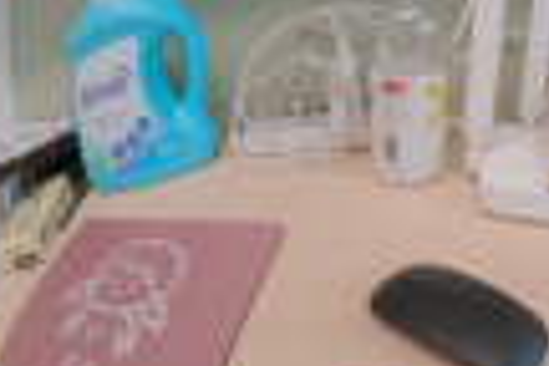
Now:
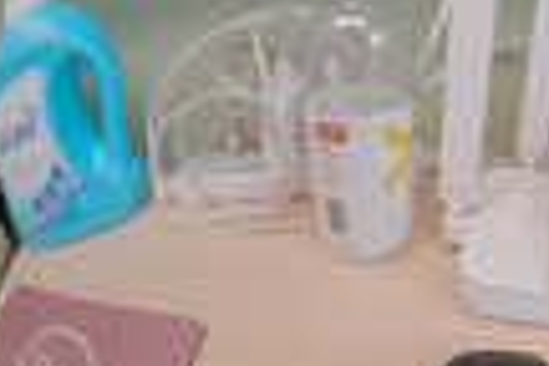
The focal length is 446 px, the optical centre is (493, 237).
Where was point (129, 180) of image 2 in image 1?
[205, 135]
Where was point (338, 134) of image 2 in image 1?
[398, 88]
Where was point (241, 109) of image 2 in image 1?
[310, 79]
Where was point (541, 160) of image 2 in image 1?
[536, 119]
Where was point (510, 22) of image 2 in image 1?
[515, 20]
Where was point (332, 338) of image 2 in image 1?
[387, 230]
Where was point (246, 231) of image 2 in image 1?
[311, 170]
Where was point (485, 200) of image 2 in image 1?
[496, 144]
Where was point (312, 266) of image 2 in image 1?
[368, 190]
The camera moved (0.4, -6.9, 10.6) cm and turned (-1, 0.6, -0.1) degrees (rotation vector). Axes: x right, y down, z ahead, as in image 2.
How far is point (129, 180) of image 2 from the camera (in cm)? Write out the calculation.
In image 1: (205, 135)
Lens distortion: too large to triangulate
Depth ≈ 28.5 cm
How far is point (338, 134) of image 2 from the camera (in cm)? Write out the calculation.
In image 1: (398, 88)
Lens distortion: too large to triangulate
Depth ≈ 22.5 cm
